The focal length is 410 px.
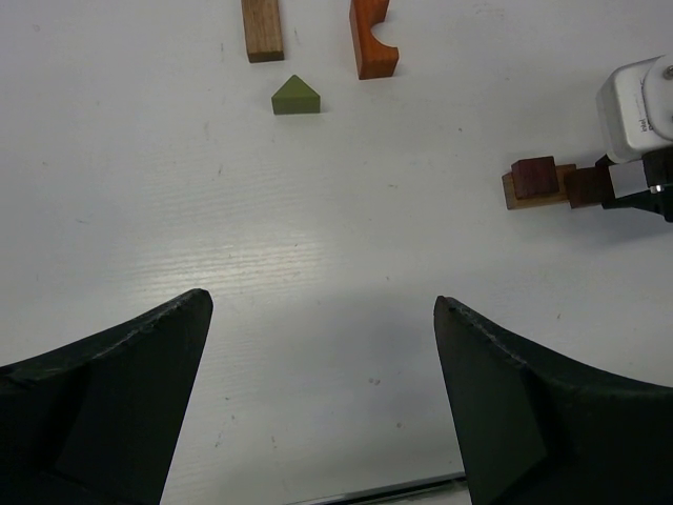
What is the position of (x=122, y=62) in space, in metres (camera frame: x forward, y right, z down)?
(0.341, -0.178, -0.162)

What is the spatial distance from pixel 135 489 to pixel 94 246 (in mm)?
280

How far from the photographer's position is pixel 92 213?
0.33 meters

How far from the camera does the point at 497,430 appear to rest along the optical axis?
9.0 cm

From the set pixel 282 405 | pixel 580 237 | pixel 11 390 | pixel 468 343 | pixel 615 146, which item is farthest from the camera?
pixel 580 237

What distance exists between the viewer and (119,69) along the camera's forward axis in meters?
0.34

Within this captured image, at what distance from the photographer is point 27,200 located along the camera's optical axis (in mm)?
328

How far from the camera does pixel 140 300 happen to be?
1.073 feet

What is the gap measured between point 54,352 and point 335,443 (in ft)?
0.91

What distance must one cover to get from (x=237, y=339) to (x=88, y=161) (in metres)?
0.19

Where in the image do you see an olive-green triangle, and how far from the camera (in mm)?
(297, 97), 318 mm

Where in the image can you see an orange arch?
[372,39]

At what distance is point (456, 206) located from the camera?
34.8 cm

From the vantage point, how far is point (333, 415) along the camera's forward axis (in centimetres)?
32.9

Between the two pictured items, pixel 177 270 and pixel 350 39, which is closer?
pixel 177 270

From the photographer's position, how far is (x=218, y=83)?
344mm

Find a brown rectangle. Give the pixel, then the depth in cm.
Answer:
[263, 31], 33.5 cm

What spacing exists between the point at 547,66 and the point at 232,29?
0.28m

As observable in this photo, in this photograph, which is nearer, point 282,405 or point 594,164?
point 282,405

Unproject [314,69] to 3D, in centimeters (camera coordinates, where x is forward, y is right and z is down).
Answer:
(35.0, -1.8, -15.8)
